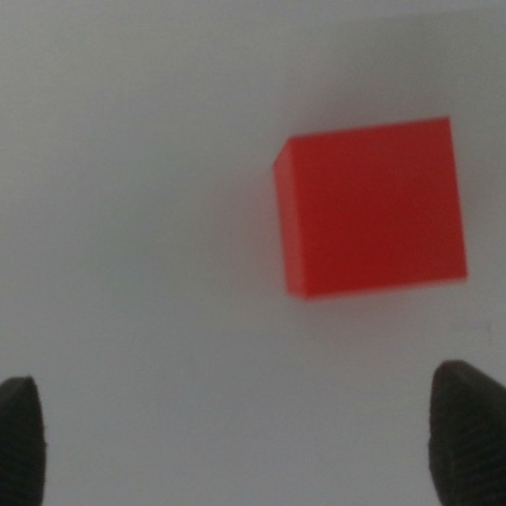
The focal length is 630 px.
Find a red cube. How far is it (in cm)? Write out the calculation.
Location: (373, 208)
Endpoints: (359, 127), (379, 290)
Size in the image = √((379 - 359)² + (290 - 127)²) = 164 px
Actual size ≈ 5.2 cm
Distance = focal length · actual size / size in the image = 630 · 5.2 / 164 = 20.0 cm
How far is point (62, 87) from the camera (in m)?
0.251
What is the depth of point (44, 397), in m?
0.247
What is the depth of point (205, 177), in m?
0.250
